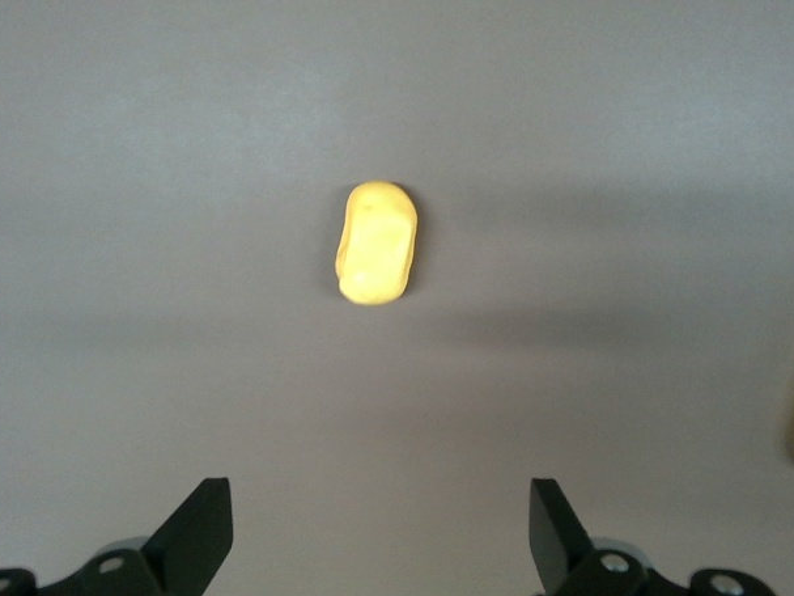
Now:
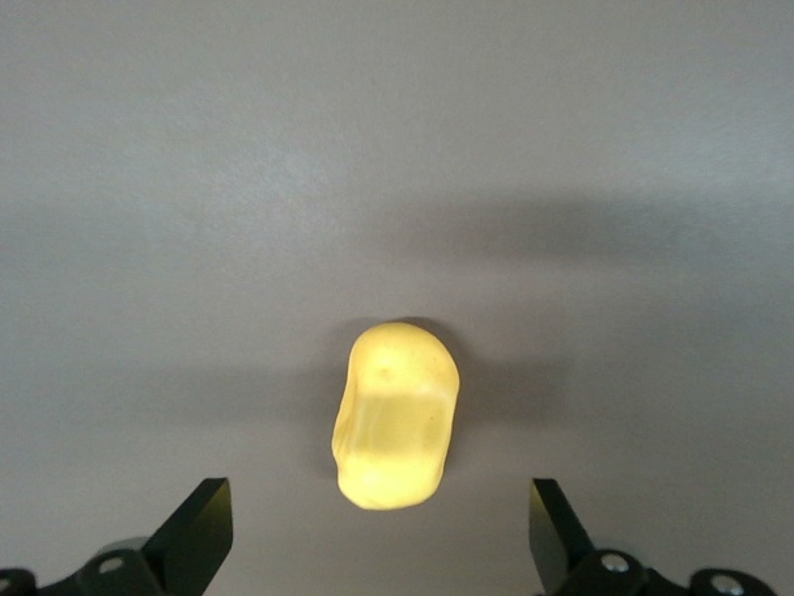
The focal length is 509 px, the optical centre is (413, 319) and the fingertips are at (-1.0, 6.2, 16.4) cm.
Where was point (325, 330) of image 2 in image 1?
[330, 192]
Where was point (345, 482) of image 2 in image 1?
[344, 283]
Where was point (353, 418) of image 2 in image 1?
[349, 239]
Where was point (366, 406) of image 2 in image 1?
[357, 228]
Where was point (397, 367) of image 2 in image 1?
[377, 204]
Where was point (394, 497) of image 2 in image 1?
[375, 289]
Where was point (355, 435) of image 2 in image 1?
[349, 249]
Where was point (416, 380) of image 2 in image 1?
[389, 211]
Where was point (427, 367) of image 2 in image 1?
[397, 204]
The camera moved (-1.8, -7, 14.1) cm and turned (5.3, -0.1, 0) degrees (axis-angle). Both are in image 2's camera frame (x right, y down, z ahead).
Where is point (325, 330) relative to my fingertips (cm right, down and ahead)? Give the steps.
In image 1: (330, 192)
Lens distortion: small
Without the rotation = (330, 192) rotated by (-5.3, 0.1, 0) degrees = (332, 241)
Disparity in y = 241 - 330 = -89 px
Pixels from centre = 241 - 319 = -78 px
Depth = (focal length · move down - pixels from centre · move ahead) / disparity = (509 · (-7) - (-78) · 14.1) / (-89) = (-3563 - (-1099.8)) / (-89) = -2463.2 / (-89) = 27.7 cm
Right of the camera = (x - centre x) · depth / focal length = (325 - 413) · 27.7 / 509 = -4.8 cm
Down from the camera = (y - centre y) · depth / focal length = (330 - 319) · 27.7 / 509 = 0.6 cm
Offset = (right, down, depth) - fingertips = (-4.8, 0.6, 27.7) - (-1.0, 6.2, 16.4) = (-3.8, -5.6, 11.3) cm
Is that point where the fingertips would close? no
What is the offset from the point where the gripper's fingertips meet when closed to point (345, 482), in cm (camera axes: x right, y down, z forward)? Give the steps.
In image 1: (344, 283)
Lens distortion: small
Without the rotation = (344, 283) rotated by (-5.3, 0.1, 0) degrees = (345, 330)
Disparity in y = 330 - 482 = -152 px
Pixels from centre = 330 - 319 = 11 px
Depth = (focal length · move down - pixels from centre · move ahead) / disparity = (509 · (-7) - 11 · 14.1) / (-152) = (-3563 - 155.1) / (-152) = -3718.1 / (-152) = 24.5 cm
Right of the camera = (x - centre x) · depth / focal length = (345 - 413) · 24.5 / 509 = -3.3 cm
Down from the camera = (y - centre y) · depth / focal length = (482 - 319) · 24.5 / 509 = 7.8 cm
Offset = (right, down, depth) - fingertips = (-3.3, 7.8, 24.5) - (-1.0, 6.2, 16.4) = (-2.3, 1.6, 8.1) cm
Is that point where the fingertips would close? no
